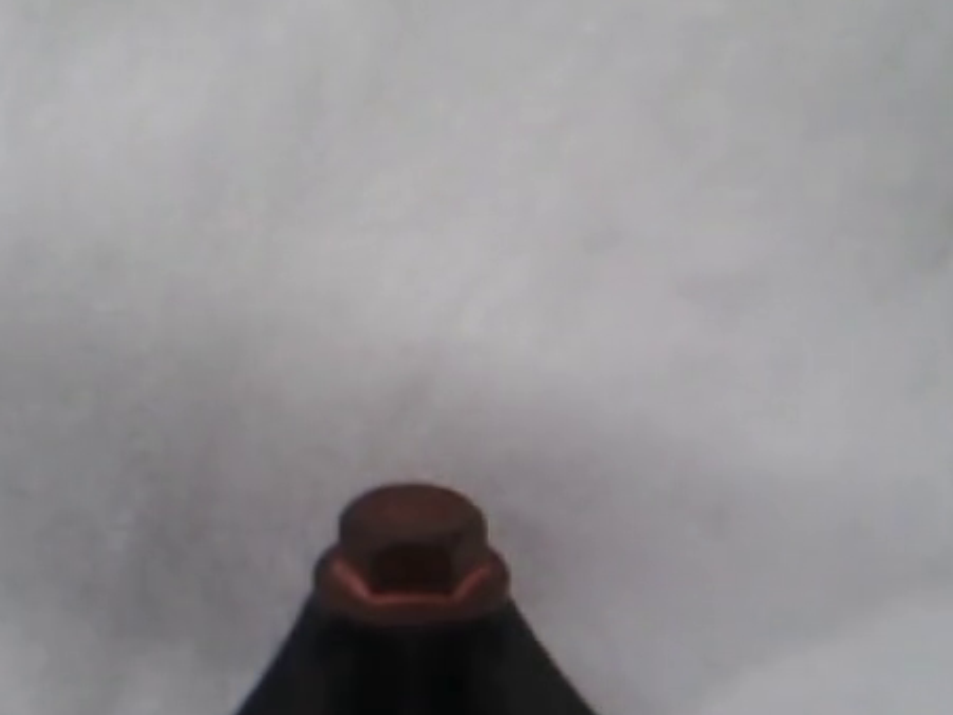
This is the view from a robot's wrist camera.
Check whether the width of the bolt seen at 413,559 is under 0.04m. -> yes
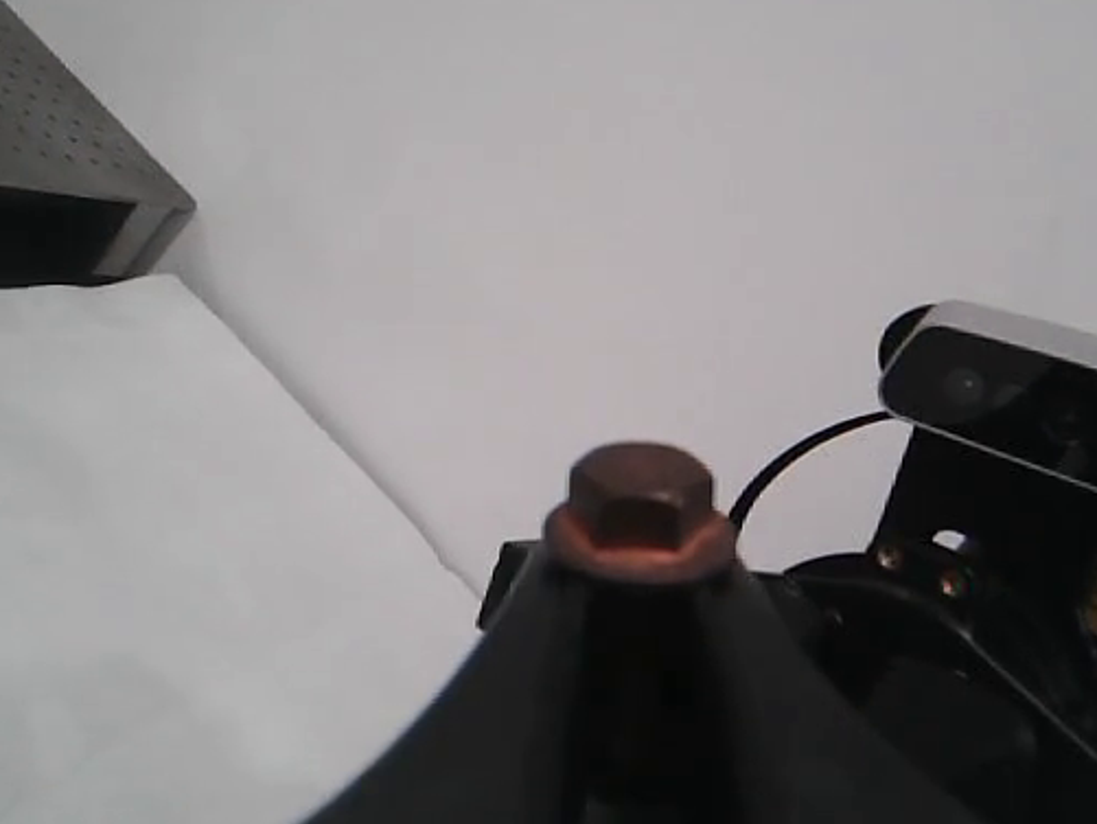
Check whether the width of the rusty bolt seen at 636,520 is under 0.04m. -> yes
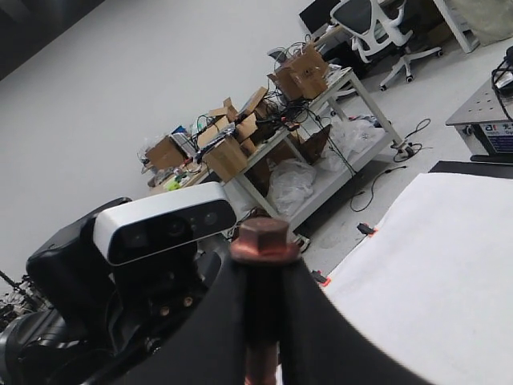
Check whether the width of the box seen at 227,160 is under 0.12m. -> no
